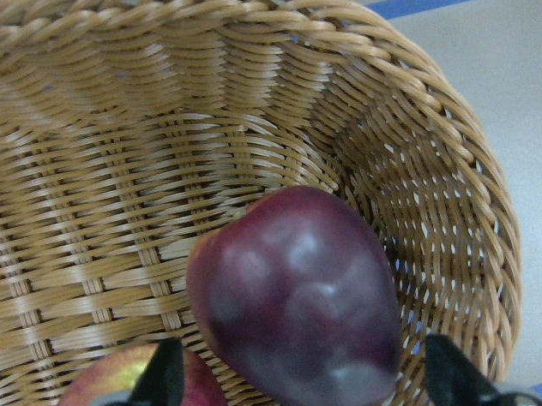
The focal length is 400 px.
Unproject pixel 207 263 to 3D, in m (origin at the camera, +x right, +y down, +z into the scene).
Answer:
(-0.025, 0.023, 0.153)

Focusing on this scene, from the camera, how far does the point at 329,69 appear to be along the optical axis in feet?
0.542

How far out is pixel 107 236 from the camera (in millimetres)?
202

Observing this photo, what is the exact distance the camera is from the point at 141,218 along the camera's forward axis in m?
0.203

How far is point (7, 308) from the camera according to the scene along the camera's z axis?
201 millimetres

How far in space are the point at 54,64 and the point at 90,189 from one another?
66 millimetres

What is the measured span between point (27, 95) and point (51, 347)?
126 millimetres

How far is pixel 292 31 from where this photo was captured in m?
0.149

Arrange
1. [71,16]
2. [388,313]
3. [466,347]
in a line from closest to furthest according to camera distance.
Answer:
1. [71,16]
2. [388,313]
3. [466,347]

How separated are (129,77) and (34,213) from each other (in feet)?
0.285

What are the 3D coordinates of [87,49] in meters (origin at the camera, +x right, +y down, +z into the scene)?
(-0.069, -0.058, 0.150)

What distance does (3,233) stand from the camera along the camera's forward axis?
197mm

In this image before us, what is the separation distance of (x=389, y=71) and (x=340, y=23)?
0.99 inches

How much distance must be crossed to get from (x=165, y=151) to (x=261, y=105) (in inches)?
2.10

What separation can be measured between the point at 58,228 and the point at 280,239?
0.123 meters

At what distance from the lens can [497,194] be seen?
158mm

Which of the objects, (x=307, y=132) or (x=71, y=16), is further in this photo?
(x=307, y=132)

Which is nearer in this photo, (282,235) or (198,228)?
(282,235)

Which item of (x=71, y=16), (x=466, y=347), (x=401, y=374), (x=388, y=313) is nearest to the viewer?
(x=71, y=16)

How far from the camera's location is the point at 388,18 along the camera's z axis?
0.721ft

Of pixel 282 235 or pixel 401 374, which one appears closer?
pixel 282 235

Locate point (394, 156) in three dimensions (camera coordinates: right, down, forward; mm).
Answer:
(58, -22, 186)

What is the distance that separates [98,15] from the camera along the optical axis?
13.6 centimetres
